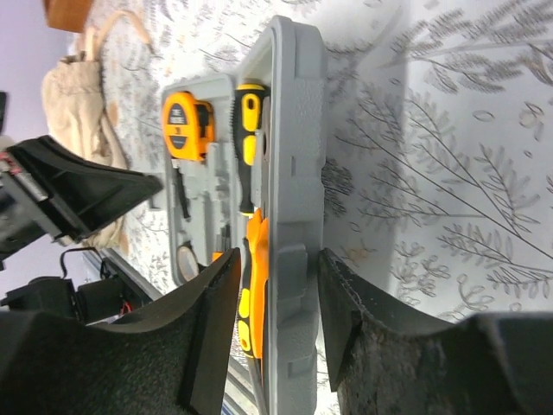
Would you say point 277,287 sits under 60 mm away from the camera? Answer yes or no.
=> no
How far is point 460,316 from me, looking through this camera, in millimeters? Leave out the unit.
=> 166
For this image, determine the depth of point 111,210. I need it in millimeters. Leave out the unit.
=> 327
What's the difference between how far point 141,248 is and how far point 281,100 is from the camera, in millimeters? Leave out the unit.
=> 362
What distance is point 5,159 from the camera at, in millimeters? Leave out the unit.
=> 278
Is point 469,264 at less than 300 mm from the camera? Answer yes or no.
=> yes
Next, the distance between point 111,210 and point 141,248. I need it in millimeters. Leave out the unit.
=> 176
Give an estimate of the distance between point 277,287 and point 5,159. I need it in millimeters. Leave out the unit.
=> 274
